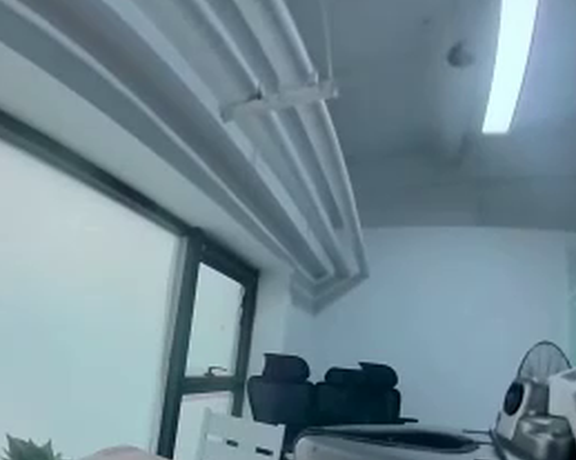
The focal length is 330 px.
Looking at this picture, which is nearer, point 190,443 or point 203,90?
point 203,90

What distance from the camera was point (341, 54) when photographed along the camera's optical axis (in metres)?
2.632

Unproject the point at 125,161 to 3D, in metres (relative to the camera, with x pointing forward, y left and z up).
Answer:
(1.211, 0.593, 0.291)

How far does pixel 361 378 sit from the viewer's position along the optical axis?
2.209 meters

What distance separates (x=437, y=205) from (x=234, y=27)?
117.91 inches

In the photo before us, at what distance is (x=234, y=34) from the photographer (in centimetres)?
103.8

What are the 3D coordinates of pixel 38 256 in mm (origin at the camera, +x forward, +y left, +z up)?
(972, 860, -50)

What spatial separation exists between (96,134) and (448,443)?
3.998ft

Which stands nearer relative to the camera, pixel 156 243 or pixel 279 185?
pixel 156 243

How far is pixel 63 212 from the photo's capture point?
1105 millimetres

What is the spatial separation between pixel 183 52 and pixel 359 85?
2.194 metres

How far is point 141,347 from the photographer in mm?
1440

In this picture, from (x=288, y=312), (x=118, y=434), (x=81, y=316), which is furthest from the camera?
(x=288, y=312)

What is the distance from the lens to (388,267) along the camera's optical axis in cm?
340.0

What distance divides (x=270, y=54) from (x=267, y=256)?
142.2 centimetres

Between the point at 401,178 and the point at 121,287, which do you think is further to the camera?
the point at 401,178

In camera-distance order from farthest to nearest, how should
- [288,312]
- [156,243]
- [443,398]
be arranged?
[443,398] → [288,312] → [156,243]

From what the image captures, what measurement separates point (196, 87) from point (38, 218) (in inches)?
29.23

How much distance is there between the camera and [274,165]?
1666mm

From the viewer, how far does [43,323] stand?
947mm

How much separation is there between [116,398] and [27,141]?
1.158 meters

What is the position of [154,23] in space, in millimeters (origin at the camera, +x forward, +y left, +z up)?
(902, 329, 617)

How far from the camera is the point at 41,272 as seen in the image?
971 millimetres
